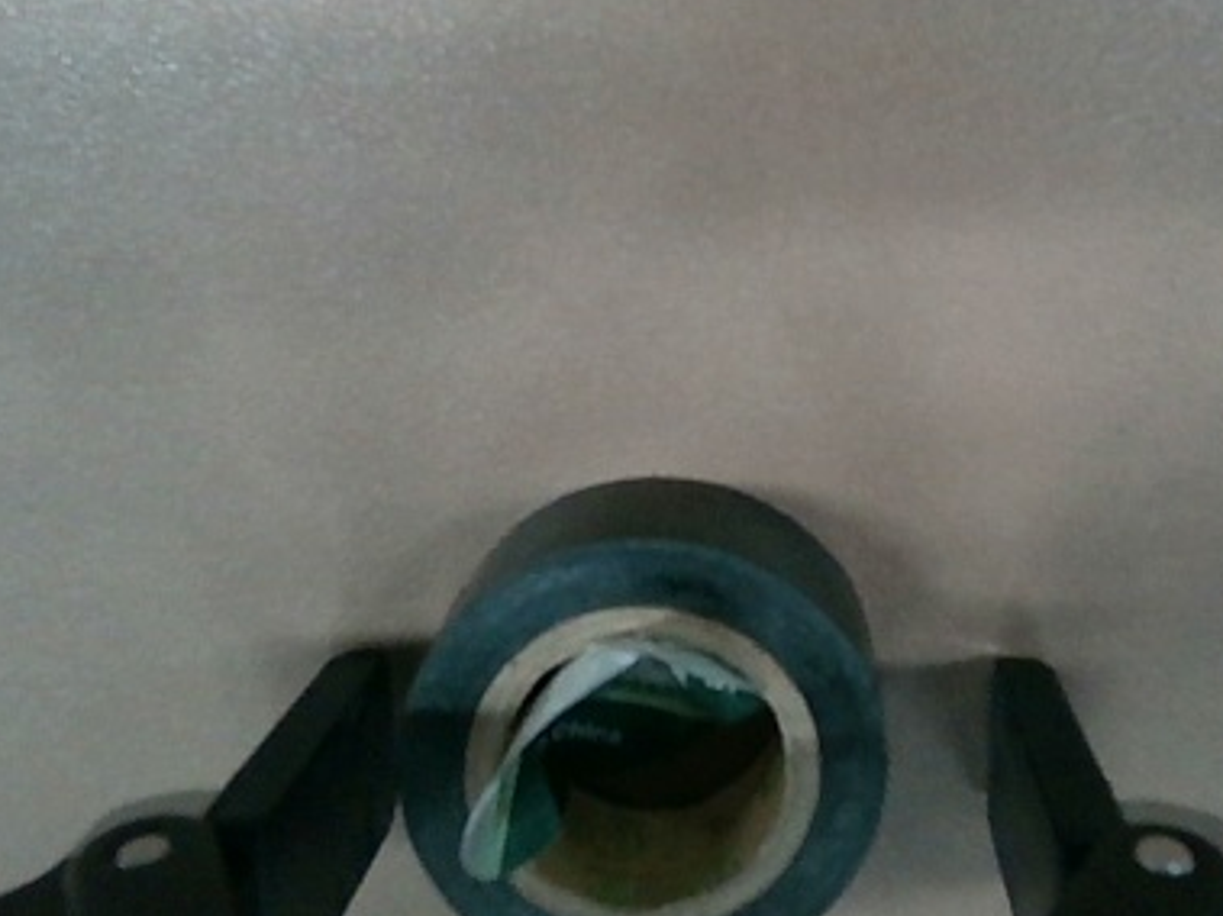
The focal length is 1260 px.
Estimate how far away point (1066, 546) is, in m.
0.141
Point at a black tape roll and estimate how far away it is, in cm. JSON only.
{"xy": [659, 898], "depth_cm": 13.0}
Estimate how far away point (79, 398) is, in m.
0.140
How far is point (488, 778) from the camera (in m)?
0.126
